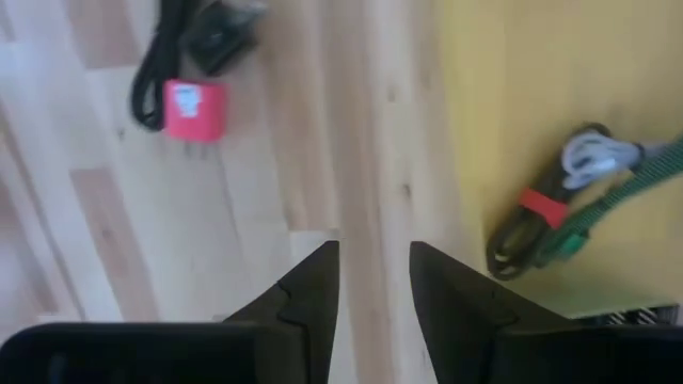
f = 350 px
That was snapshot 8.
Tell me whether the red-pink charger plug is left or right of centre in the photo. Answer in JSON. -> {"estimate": "left"}
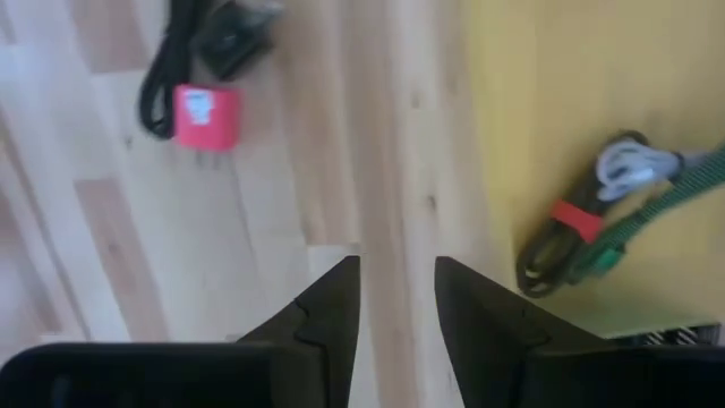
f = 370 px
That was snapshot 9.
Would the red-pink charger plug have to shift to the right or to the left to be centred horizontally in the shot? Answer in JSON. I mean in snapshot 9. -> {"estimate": "right"}
